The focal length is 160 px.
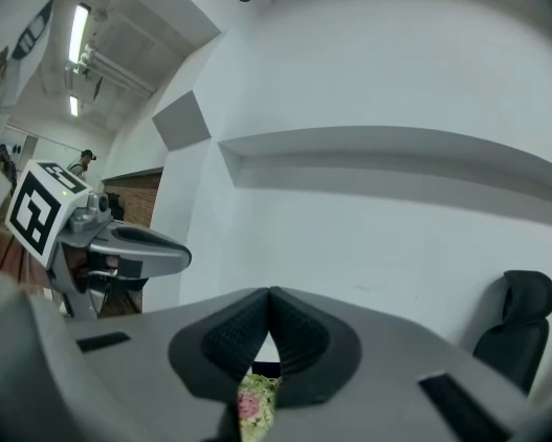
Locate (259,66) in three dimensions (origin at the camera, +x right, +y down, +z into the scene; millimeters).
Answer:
(-68, -692, 520)

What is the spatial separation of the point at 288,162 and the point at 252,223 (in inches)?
11.40

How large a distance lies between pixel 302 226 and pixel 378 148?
37.4cm

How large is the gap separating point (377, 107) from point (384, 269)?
478mm

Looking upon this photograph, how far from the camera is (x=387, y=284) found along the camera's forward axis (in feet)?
1.418

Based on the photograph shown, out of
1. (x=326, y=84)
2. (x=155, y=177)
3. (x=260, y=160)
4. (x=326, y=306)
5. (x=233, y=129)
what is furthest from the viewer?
(x=155, y=177)

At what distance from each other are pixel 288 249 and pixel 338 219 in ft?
0.684

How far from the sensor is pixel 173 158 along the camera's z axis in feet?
2.227

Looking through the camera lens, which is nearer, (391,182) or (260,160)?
(391,182)

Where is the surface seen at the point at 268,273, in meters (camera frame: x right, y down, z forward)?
(-0.027, 0.206, 0.600)

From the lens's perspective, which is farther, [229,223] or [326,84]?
[229,223]

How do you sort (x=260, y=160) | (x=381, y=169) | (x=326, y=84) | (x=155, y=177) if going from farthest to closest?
(x=155, y=177), (x=260, y=160), (x=381, y=169), (x=326, y=84)

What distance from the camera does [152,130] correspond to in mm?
1107

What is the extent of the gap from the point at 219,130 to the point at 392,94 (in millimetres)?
623

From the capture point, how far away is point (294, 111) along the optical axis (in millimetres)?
430

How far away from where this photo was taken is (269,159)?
0.646 metres

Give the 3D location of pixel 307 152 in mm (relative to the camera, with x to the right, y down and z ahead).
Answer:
(124, -265, 573)

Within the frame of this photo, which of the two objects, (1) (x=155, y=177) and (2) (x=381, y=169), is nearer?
(2) (x=381, y=169)

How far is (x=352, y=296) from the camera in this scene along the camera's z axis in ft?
1.550

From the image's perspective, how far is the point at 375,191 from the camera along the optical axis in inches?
18.45

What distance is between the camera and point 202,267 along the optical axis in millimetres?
615

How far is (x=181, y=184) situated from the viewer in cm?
60.2

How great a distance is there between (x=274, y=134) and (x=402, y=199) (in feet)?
1.537
